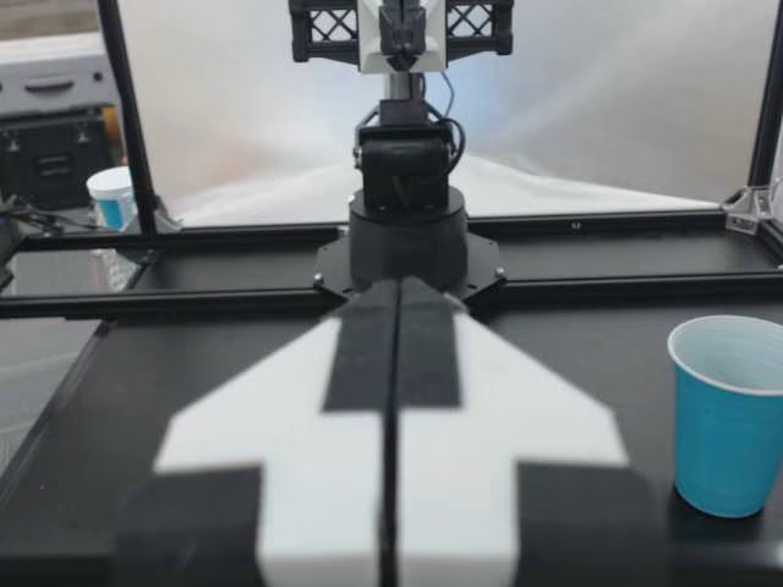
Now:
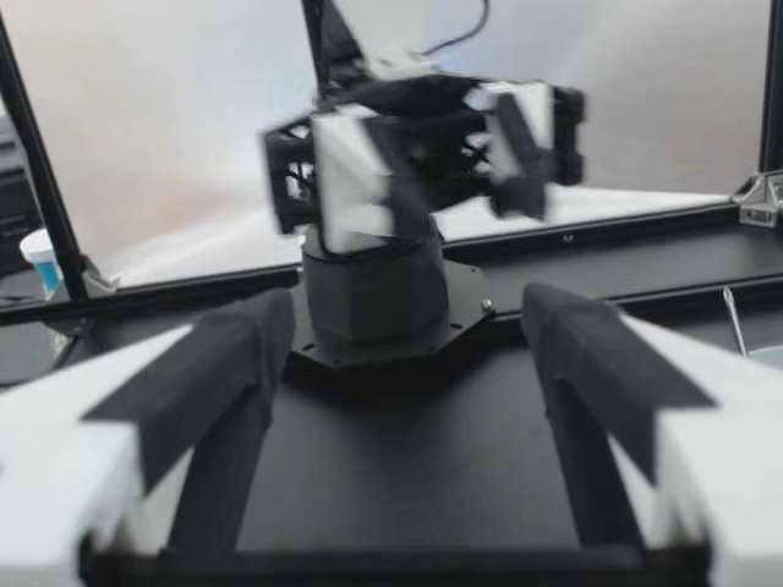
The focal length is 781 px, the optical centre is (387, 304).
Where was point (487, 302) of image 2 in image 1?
[500, 270]
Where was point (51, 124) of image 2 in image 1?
[143, 79]
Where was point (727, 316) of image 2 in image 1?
[698, 302]
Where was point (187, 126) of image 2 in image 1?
[258, 93]
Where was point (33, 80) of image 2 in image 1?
[133, 40]
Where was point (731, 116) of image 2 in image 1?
[728, 134]
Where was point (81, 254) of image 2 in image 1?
[154, 195]
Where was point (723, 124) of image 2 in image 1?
[721, 140]
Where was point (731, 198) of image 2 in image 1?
[720, 206]
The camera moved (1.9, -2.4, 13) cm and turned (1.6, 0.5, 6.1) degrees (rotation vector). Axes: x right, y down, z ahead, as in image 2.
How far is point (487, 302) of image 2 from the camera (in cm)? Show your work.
Same point in image 1: (500, 270)
Lens distortion: small
Without the rotation = (500, 270) rotated by (-1.6, -0.5, -6.1) degrees = (490, 280)
Shift in y = 280 - 302 = -22 px
Pixels from centre = 280 - 304 = -24 px
Depth = (focal length · move down - pixels from centre · move ahead) / shift = (781 · (-2.4) - (-24) · 13) / (-22) = (-1874.4 - (-312)) / (-22) = -1562.4 / (-22) = 71.0 cm
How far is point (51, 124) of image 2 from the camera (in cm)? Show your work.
Same point in image 1: (143, 79)
Lens distortion: small
Without the rotation = (143, 79) rotated by (-1.6, -0.5, -6.1) degrees = (116, 129)
Shift in x = 116 - 51 = 65 px
Pixels from centre = 116 - 387 = -271 px
Depth = (focal length · move right - pixels from centre · move ahead) / shift = (781 · 1.9 - (-271) · 13) / 65 = (1483.9 - (-3523)) / 65 = 5006.9 / 65 = 77.0 cm
